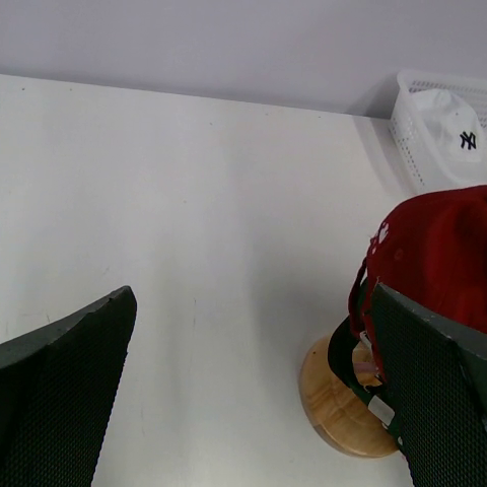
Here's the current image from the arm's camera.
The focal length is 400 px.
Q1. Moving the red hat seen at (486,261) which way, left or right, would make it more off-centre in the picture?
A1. right

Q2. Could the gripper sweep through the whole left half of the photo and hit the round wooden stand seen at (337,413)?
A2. no

